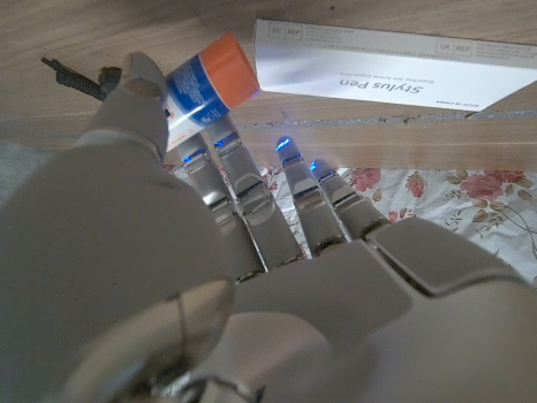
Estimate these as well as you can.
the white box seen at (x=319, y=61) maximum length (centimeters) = 18
